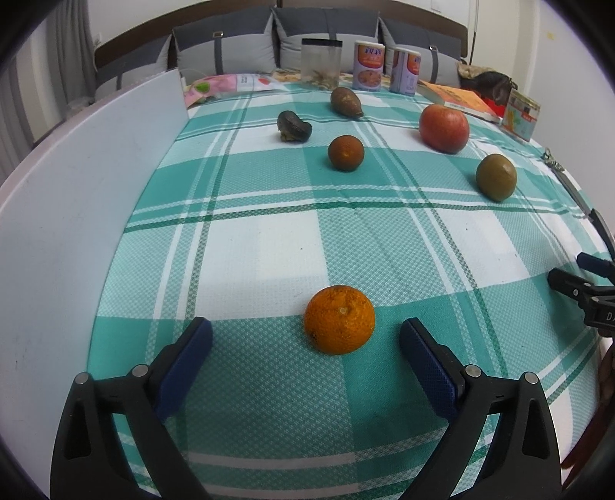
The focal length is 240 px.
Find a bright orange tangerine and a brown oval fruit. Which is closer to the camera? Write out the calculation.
Bright orange tangerine: at (339, 319), depth ≈ 9.4 cm
Brown oval fruit: at (346, 101), depth ≈ 27.1 cm
Comparison: 9.4 < 27.1
Closer to the camera: bright orange tangerine
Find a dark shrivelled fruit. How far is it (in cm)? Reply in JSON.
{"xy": [294, 126], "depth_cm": 21.4}
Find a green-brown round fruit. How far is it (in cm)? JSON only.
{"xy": [496, 177], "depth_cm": 16.6}
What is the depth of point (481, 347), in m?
0.10
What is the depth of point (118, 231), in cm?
15.2
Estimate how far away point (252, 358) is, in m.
0.10
